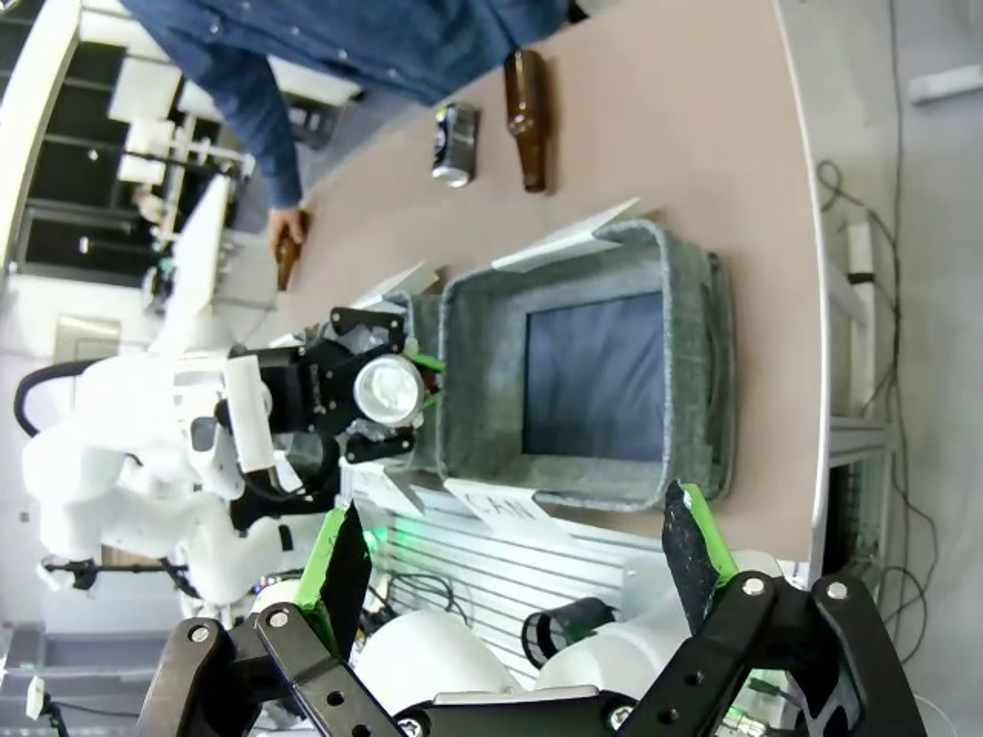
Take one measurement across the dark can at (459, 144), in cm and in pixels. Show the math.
Real size ≈ 5.8 cm
Edges: (435, 143), (477, 146)
Size in pixels = √((477 - 435)² + (146 - 143)²) = 42 px
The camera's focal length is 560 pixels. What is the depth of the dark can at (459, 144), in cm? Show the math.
Depth = focal length · real size / size in pixels = 560 · 5.8 / 42 = 77.3 cm
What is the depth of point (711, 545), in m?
0.112
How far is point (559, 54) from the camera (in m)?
0.626
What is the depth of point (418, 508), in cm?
72.9
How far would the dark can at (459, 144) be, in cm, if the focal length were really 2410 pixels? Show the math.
Depth = focal length · real size / size in pixels = 2410 · 5.8 / 42 = 332.8 cm
